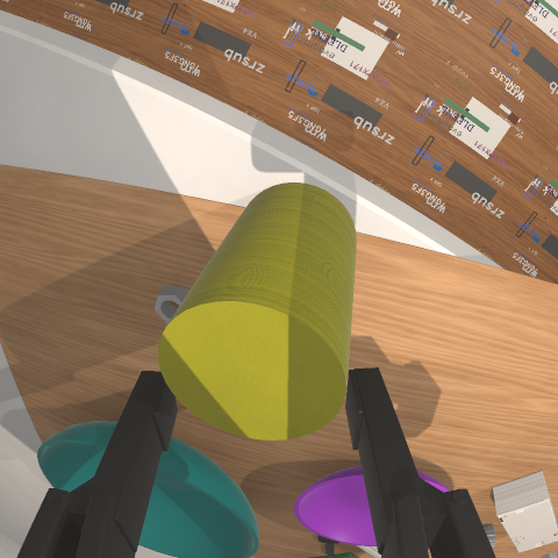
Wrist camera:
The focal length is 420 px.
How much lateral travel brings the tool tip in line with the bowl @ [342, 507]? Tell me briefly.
Close to 5.0cm right.
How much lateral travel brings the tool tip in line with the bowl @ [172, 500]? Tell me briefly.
Close to 8.3cm left.
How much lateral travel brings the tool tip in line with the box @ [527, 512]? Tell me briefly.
Close to 16.7cm right.
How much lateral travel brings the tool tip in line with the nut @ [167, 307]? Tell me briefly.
Close to 4.5cm left.
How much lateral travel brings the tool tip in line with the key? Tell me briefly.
Close to 4.7cm right.
